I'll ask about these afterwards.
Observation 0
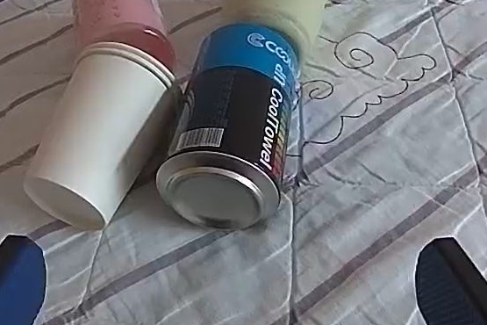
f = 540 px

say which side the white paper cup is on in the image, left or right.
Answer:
left
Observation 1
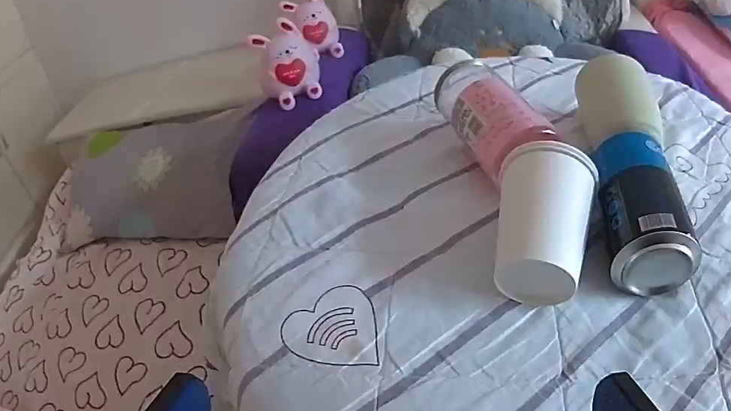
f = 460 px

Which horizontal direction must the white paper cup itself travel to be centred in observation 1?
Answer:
left
